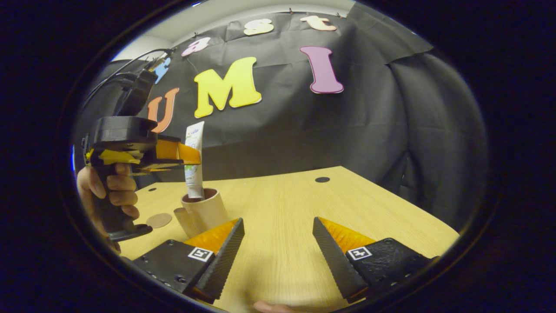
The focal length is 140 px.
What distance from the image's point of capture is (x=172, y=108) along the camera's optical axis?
55.2 cm

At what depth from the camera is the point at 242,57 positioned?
50.2 centimetres

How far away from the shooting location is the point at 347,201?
11.83 inches

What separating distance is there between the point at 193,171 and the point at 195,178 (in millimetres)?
14

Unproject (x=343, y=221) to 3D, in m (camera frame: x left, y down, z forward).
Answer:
(-0.126, 0.137, 0.230)

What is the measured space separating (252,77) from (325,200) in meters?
0.62

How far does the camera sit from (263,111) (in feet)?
1.78

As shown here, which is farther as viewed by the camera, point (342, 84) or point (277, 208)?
point (342, 84)

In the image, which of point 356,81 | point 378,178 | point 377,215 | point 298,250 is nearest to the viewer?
point 298,250

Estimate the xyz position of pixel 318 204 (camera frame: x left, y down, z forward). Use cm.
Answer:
(-9.5, 12.3, 31.4)

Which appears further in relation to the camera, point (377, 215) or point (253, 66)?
point (253, 66)

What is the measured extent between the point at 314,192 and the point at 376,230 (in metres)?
0.23

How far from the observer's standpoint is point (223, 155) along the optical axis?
1.945ft

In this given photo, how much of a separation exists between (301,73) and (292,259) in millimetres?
687

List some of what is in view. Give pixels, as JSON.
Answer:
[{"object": "flat round brown coaster", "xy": [159, 219]}]

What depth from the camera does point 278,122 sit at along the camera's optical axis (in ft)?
1.81

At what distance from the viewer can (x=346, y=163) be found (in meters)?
0.59

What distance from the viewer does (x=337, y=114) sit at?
53.0 cm
